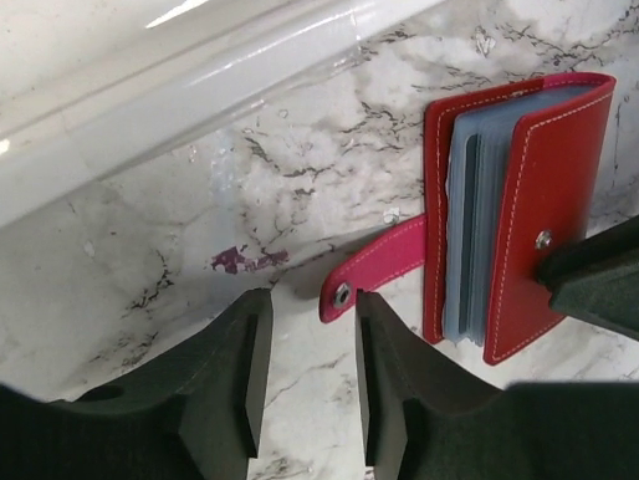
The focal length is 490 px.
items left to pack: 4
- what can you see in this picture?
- a red card holder with a pink strap, a marble-patterned surface, a shiny white rim and dark gripper fingers.
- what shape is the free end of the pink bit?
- it's rounded off at the tip.
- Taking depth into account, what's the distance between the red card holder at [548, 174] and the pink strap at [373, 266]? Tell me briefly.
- Around 6.8 cm, point to point.
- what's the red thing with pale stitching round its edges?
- a small card holder
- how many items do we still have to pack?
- 4 items
